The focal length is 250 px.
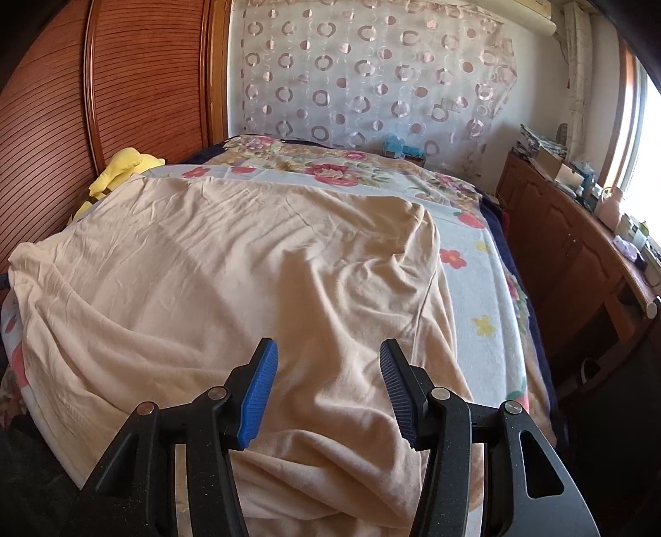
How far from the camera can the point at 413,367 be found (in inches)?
3.55

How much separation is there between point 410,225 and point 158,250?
270 millimetres

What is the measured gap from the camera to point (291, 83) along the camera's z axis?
5.133 feet

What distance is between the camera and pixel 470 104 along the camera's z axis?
4.357 ft

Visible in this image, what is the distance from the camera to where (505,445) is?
0.049 metres

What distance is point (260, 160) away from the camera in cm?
114.7

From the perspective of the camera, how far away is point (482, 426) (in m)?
0.061

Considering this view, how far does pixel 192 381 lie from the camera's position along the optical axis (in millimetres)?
132

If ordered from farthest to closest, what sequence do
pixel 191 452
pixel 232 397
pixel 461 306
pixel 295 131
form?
pixel 295 131, pixel 461 306, pixel 232 397, pixel 191 452

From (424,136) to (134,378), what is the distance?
2116mm

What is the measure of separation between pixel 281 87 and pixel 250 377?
2239 mm

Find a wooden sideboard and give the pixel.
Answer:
(578, 248)

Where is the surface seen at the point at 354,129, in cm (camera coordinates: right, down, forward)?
(20.4, -120.3, 176.0)

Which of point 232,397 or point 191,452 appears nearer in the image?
point 191,452

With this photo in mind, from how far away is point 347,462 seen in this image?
10.2cm

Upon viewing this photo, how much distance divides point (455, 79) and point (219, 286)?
2.069 meters

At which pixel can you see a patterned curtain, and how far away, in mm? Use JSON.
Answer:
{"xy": [372, 74], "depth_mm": 1413}

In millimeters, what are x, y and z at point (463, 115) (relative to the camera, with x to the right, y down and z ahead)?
(1012, -1240, 1413)

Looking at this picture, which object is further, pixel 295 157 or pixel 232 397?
pixel 295 157
